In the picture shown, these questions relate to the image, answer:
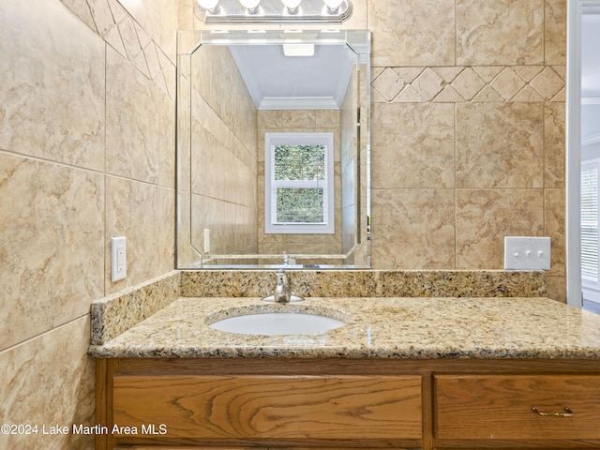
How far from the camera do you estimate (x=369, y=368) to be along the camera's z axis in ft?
2.85

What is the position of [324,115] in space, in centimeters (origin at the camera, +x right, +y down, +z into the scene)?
(10, -43, 145)

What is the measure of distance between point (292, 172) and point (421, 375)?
2.90ft

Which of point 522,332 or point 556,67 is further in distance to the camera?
point 556,67

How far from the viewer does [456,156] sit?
141 centimetres

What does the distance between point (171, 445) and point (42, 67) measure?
848mm

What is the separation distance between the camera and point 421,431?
85cm

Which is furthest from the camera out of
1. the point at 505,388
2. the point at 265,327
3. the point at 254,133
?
the point at 254,133

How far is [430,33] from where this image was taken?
1412 millimetres

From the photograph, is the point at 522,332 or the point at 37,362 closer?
the point at 37,362

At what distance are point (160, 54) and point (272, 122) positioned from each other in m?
0.45

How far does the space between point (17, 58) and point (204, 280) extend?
91 centimetres

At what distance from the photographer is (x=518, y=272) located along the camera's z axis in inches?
54.3

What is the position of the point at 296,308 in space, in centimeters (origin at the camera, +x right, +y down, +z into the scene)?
(-1, 29, 126)

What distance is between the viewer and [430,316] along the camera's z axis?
1104mm

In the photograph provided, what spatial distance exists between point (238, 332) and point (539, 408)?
84cm

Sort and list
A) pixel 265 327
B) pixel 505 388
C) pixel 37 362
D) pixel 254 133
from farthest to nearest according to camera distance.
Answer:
1. pixel 254 133
2. pixel 265 327
3. pixel 505 388
4. pixel 37 362

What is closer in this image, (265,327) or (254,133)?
(265,327)

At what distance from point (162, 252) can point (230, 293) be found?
0.29 meters

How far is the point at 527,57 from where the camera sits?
1.40 m

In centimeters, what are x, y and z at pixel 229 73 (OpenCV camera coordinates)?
(-28, -60, 147)

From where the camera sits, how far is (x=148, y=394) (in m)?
0.86

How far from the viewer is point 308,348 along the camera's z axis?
846mm
